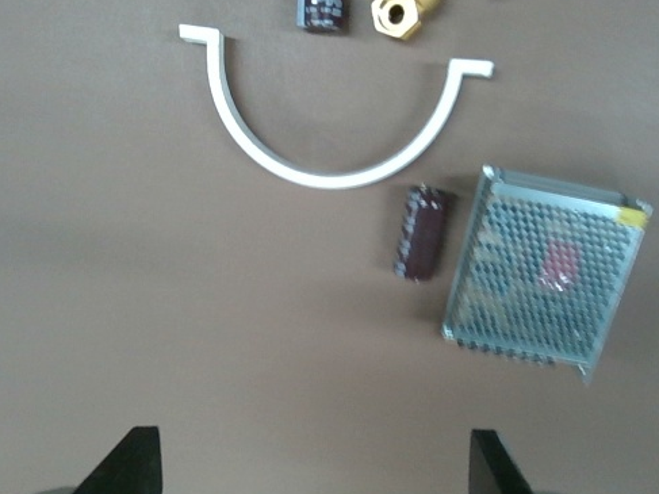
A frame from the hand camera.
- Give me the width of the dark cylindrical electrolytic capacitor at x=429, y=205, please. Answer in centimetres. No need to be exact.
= 3
